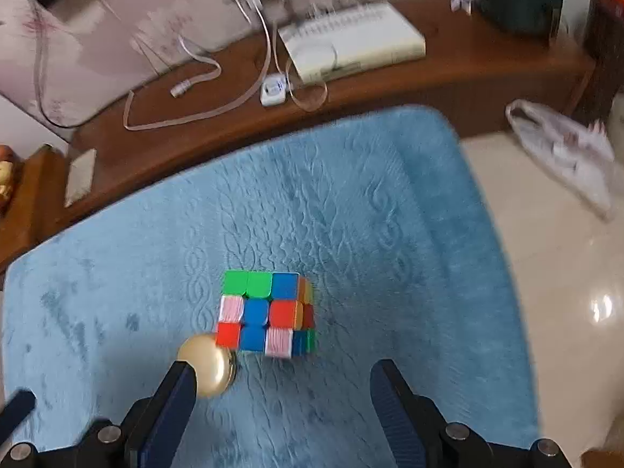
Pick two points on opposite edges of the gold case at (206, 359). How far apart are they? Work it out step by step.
Real size ~ 5.2 cm
Edges: (192, 336), (225, 390)
Apparent size = sqrt((225 - 192)**2 + (390 - 336)**2) = 63 px
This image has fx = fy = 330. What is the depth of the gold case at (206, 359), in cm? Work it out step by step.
Distance = focal length * real size / apparent size = 330 * 5.2 / 63 = 27.2 cm
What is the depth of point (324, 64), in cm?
63.1
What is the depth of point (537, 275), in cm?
76.1
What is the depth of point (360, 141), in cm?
27.7
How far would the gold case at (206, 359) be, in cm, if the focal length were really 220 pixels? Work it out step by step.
Distance = focal length * real size / apparent size = 220 * 5.2 / 63 = 18.2 cm
